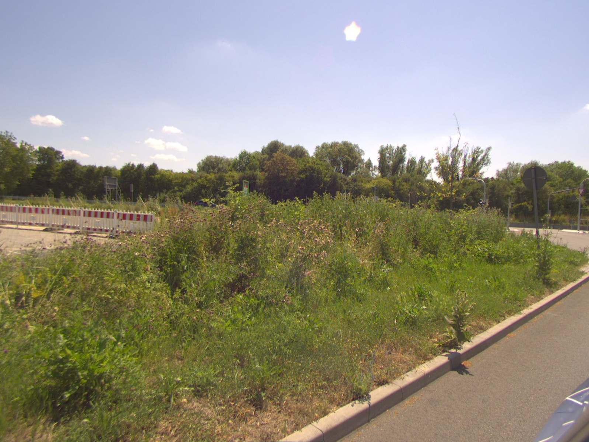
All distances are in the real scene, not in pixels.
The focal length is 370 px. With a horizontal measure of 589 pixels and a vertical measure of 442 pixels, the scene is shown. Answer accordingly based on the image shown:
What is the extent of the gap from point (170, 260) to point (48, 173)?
274ft

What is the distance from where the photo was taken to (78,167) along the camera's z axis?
6998cm

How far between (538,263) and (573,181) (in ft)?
253

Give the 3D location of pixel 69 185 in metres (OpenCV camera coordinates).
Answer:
(-43.19, -6.56, 69.04)

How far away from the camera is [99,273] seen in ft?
14.2

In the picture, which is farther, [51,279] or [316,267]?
[316,267]

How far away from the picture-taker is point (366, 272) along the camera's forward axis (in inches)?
263

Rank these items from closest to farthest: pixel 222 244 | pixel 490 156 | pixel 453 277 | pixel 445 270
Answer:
1. pixel 222 244
2. pixel 453 277
3. pixel 445 270
4. pixel 490 156

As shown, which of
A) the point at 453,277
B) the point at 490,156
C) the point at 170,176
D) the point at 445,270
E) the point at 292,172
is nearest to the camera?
the point at 453,277

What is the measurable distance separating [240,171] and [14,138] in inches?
1476

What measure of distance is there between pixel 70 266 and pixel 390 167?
7451cm

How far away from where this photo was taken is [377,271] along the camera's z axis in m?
6.63

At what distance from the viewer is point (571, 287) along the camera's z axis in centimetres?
798

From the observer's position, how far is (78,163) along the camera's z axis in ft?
247

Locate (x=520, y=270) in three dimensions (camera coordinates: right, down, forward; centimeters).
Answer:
(530, 111, 873)

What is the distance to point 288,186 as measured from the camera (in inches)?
2417

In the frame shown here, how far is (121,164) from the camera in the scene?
6808cm

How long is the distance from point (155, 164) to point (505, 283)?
2727 inches

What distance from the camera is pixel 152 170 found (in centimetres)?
6751

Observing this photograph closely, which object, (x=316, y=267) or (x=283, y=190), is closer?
(x=316, y=267)

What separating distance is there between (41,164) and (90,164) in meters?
10.3

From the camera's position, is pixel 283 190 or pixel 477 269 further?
pixel 283 190

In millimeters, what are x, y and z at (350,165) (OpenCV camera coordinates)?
(11377, -10730, 74440)
